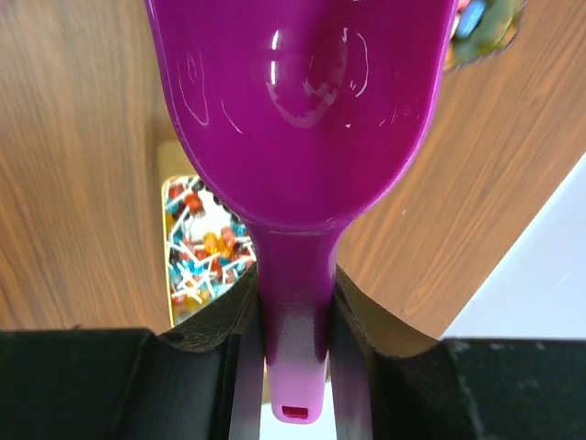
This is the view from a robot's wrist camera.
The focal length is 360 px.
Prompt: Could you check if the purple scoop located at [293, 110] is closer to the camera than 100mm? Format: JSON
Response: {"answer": true}

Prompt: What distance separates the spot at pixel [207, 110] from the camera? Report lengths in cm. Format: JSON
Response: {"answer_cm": 8.1}

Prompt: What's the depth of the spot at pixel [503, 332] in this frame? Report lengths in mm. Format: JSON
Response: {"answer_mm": 624}

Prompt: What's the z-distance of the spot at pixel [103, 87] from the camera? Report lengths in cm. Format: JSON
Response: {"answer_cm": 24.7}

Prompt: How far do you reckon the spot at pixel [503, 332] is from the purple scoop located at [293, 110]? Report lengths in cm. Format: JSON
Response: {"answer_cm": 69.5}

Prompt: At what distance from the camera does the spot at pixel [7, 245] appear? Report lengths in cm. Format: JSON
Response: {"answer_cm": 30.1}

